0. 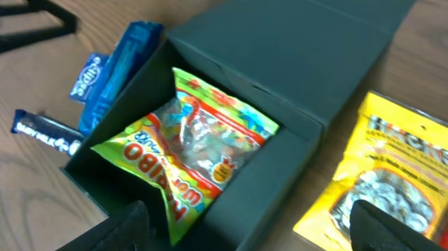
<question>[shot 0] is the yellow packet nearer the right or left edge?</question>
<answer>Right</answer>
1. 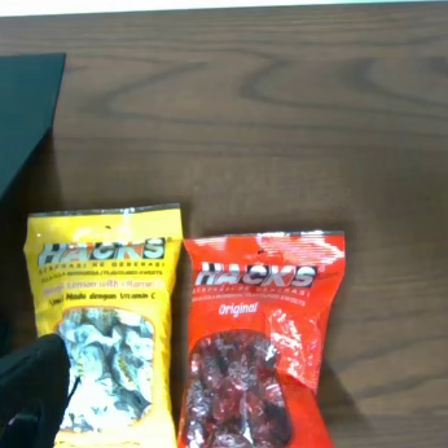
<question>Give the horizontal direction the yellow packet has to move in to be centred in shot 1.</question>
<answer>Right</answer>
